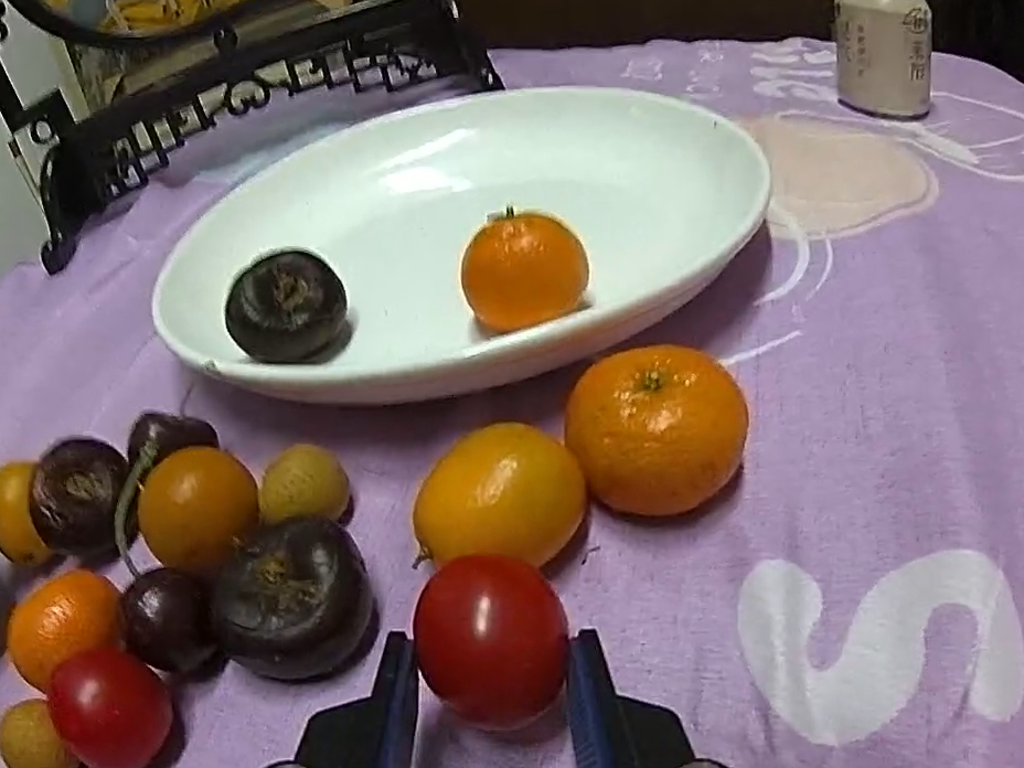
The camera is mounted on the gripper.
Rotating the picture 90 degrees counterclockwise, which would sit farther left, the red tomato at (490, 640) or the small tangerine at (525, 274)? the small tangerine
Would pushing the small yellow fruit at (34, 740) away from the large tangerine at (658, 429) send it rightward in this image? no
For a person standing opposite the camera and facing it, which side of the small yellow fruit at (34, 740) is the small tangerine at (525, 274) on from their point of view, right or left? left
